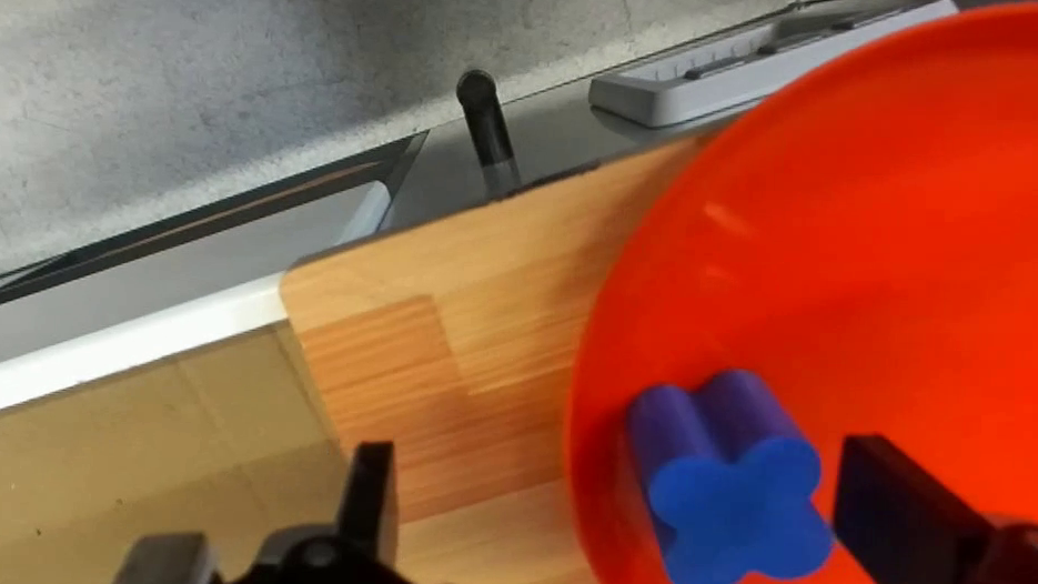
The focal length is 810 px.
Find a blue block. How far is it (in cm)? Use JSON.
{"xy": [731, 499], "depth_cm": 17.4}
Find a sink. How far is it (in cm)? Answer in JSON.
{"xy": [26, 379], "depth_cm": 22.8}
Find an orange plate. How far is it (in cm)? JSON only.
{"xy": [993, 311], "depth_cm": 19.4}
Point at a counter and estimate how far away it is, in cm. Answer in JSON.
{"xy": [483, 355], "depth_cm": 20.9}
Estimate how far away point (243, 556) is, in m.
0.35
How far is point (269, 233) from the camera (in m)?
0.30
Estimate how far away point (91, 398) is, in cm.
30.6
